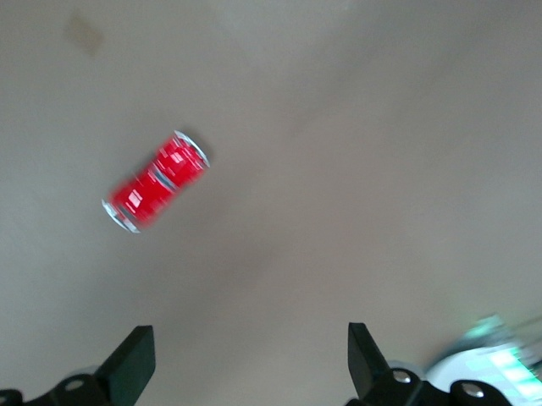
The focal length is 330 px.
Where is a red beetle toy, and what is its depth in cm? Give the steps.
Pixel: (136, 203)
Edge pixels: (116, 222), (196, 144)
Apparent size = √((196 − 116)² + (222 − 144)²) = 112 px
Actual size ≈ 11.9 cm
Distance from the camera = focal length × actual size ÷ apparent size = 330 × 11.9 ÷ 112 = 35.1 cm
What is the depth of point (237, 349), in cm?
44.9
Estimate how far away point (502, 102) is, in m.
0.386
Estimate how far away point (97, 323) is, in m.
0.390
